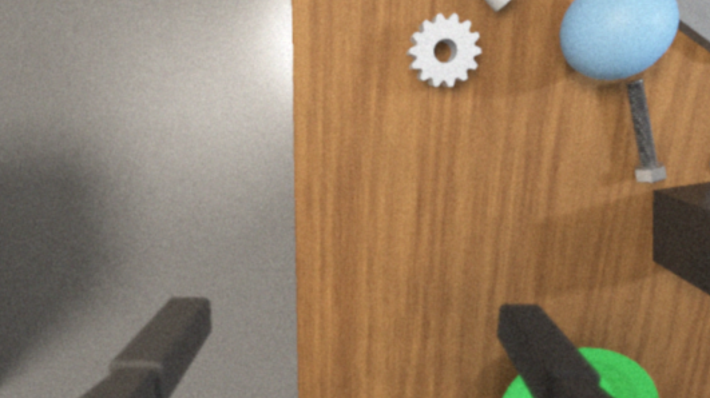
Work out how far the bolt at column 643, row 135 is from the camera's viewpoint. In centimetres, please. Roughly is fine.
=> 31 centimetres
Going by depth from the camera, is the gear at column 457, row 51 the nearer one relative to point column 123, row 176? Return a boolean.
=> True
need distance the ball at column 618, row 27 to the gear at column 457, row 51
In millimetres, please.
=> 96 millimetres
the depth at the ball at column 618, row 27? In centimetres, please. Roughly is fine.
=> 25 centimetres
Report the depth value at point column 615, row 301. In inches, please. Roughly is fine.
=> 14 inches
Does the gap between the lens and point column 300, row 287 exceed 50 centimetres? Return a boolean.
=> False
